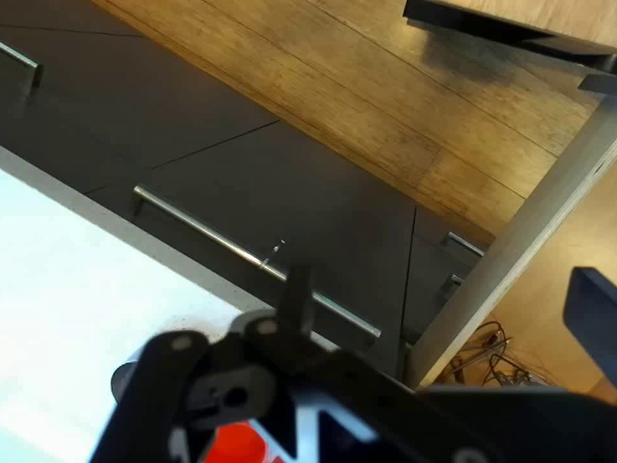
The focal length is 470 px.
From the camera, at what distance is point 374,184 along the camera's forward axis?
1.286 metres

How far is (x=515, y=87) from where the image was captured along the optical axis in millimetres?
1211

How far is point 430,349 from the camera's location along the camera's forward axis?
0.583m

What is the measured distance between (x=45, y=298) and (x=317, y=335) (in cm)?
29.3

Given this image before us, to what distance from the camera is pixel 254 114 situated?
124.6 cm

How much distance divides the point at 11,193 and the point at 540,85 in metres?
1.191

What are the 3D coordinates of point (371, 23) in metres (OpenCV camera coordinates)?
(0.171, -0.558, 1.255)

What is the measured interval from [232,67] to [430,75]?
22.30 inches

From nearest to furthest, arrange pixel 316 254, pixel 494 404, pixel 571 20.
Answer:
pixel 494 404, pixel 571 20, pixel 316 254

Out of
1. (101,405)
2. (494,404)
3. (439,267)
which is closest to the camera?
(494,404)

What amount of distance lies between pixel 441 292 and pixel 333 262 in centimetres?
25.1

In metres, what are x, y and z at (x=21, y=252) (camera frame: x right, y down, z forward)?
(-0.296, 0.022, 0.519)

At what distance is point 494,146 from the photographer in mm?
1275

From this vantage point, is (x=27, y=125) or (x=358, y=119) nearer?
(x=27, y=125)

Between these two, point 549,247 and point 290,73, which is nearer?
point 549,247

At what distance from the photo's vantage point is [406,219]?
1.140 metres

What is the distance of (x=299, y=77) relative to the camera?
1.345 metres

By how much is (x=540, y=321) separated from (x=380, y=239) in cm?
39.5

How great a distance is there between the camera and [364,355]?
54.1 cm

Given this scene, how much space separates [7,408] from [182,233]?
317 millimetres

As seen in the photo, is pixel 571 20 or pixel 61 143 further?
pixel 61 143

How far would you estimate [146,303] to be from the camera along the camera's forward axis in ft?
1.657

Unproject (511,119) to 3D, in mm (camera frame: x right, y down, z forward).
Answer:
(554, -306, 1240)
